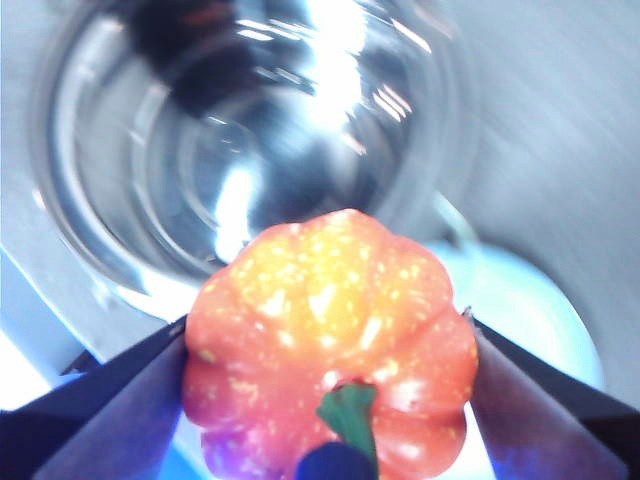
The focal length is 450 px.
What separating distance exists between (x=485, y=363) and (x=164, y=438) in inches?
3.10

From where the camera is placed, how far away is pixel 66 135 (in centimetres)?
27.3

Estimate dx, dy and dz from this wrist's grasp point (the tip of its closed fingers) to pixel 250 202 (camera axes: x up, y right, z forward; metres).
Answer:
(0.055, -0.063, 0.231)

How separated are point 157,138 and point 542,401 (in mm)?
326

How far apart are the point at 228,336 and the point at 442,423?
0.053 m

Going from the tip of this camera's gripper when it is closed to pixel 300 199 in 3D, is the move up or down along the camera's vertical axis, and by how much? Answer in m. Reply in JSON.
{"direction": "up", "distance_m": 0.058}

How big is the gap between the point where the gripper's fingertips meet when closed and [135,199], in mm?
246

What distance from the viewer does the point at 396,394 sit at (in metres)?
0.100

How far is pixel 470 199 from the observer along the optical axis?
1.221 feet

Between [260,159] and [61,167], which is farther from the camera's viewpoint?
[260,159]

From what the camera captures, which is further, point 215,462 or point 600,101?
point 600,101

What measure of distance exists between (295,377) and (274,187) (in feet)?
0.916

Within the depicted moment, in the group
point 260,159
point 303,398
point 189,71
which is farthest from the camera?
point 260,159

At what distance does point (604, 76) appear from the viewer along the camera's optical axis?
381 mm

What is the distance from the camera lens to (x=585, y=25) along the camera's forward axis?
38.6 centimetres

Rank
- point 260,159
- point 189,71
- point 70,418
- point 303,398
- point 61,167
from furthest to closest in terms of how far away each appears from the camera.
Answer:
1. point 260,159
2. point 189,71
3. point 61,167
4. point 303,398
5. point 70,418

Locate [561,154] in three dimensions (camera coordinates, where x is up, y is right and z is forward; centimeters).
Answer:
(7.0, 19.3, 37.5)

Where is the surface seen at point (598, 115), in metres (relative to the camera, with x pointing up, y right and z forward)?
(0.103, 0.225, 0.377)

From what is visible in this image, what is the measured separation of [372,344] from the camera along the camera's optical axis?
0.098 metres

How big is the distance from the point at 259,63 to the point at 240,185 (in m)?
0.095

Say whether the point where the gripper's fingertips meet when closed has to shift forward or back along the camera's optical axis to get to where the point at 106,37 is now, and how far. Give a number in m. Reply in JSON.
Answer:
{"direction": "forward", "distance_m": 0.146}

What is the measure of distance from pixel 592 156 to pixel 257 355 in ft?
1.220

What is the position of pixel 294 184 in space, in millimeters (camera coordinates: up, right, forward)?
(44, -27, 365)

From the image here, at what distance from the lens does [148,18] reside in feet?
0.946

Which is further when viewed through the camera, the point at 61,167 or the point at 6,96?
the point at 6,96

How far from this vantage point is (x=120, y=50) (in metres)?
0.292

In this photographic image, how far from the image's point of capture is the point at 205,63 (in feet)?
1.088
